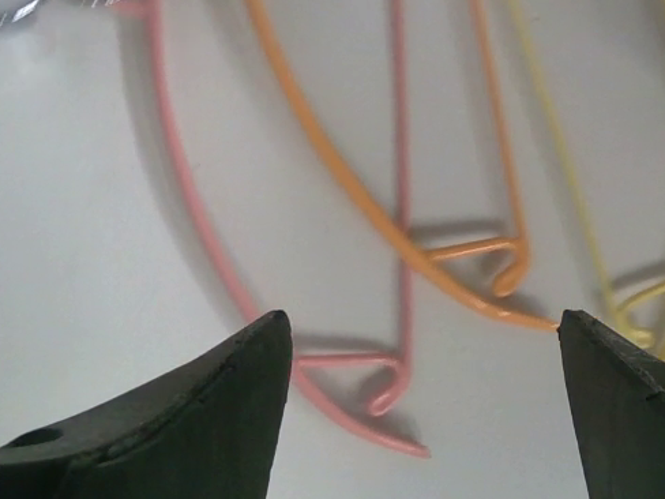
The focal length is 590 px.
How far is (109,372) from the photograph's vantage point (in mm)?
268

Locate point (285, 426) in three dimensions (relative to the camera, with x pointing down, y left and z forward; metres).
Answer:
(0.082, 0.021, 0.279)

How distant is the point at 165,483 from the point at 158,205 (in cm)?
20.5

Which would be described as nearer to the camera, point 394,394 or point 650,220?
point 394,394

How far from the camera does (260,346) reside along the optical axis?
0.415 feet

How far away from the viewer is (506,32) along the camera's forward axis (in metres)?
0.306

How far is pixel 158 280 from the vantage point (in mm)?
273

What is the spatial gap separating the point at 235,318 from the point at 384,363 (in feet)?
0.242

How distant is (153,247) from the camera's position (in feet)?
0.896

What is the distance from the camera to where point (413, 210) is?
29.4 cm

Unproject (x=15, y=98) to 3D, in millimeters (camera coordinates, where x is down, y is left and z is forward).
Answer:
(-63, 129, 268)

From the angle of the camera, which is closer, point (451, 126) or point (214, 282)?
point (214, 282)

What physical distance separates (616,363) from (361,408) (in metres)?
0.197

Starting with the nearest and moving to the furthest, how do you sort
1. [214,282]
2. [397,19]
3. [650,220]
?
[214,282] → [397,19] → [650,220]

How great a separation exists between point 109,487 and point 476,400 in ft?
0.821

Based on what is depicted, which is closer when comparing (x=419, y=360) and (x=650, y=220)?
(x=419, y=360)

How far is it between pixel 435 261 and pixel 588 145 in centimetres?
11.4

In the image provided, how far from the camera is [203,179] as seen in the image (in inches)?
10.95

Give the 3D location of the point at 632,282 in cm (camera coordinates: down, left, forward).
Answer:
(1.9, -17.2, 31.2)

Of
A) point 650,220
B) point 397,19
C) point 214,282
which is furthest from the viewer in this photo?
point 650,220

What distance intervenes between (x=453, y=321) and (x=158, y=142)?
16.2cm

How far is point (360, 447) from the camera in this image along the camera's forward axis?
0.931 ft

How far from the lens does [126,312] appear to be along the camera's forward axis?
0.270 m
